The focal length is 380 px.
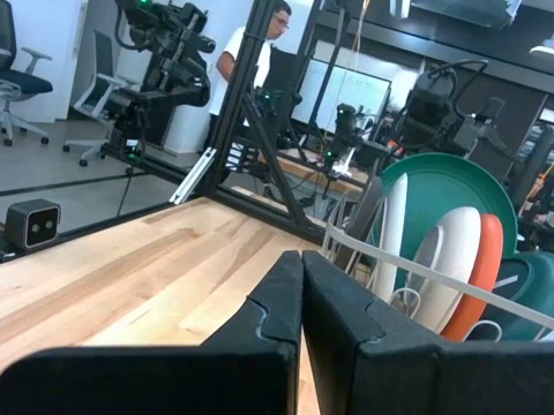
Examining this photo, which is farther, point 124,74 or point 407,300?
point 124,74

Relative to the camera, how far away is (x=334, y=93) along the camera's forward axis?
3434 millimetres

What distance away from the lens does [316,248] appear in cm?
75.8

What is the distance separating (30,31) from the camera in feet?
11.015

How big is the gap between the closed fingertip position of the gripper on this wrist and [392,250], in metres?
0.354

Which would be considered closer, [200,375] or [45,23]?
[200,375]

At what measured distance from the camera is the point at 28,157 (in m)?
3.078

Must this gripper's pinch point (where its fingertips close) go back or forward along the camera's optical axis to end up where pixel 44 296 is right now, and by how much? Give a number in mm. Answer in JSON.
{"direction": "forward", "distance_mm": 250}

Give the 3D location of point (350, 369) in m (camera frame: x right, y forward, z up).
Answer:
(0.012, 0.061, -0.026)

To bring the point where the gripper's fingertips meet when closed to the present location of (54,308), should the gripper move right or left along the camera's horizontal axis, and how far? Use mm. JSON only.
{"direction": "left", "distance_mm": 218}

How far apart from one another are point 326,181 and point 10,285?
5.852ft

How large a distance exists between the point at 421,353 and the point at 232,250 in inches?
22.97

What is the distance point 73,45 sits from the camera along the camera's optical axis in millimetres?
3727

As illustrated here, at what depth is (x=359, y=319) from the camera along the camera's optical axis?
2.62 inches

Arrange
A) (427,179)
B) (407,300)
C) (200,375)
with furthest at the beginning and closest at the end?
(427,179)
(407,300)
(200,375)

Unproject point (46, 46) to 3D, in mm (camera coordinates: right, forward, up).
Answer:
(-2195, 3522, 1536)

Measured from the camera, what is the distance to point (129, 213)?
2.033 ft

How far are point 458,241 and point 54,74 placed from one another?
426.2cm

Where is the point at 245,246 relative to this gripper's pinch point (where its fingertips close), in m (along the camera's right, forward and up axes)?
(-0.064, 0.536, -0.048)

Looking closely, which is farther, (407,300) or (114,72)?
(114,72)

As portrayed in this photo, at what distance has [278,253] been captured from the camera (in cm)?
66.8

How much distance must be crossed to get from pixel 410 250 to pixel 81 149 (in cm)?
378.1

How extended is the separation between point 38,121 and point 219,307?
13.561 feet

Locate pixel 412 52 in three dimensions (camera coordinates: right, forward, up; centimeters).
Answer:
(127.3, 349.3, 145.6)

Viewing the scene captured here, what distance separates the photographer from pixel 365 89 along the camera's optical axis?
341.3cm

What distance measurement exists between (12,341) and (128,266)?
171 mm

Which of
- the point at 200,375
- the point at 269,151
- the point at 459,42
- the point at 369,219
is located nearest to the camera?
the point at 200,375
